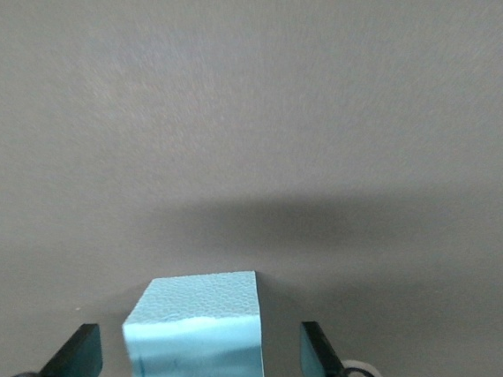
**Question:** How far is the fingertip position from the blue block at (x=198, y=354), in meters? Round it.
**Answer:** 0.03 m

